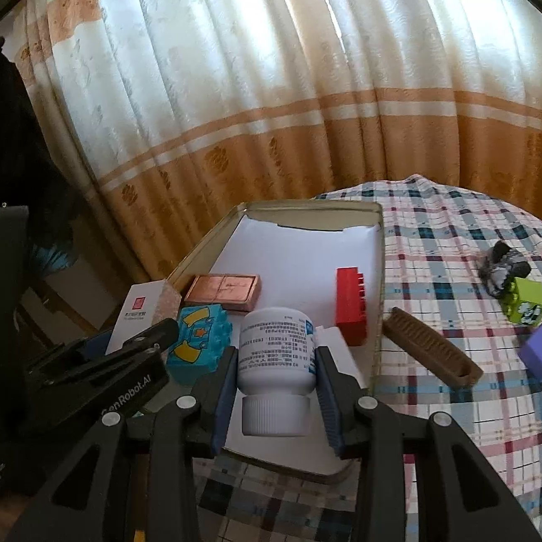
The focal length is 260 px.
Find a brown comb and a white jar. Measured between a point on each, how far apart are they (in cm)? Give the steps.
Brown comb: at (402, 328), depth ~ 19.0 cm
White jar: at (277, 347), depth ~ 10.2 cm
Gap in the image plane ~ 10.4 cm
Depth gap = 19.0 - 10.2 = 8.8 cm
Distance = sqrt(gap in the image plane**2 + depth gap**2) = sqrt(10.4**2 + 8.8**2) = 13.6 cm
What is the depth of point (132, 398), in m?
0.089
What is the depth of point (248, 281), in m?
0.257
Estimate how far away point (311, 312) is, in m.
0.231
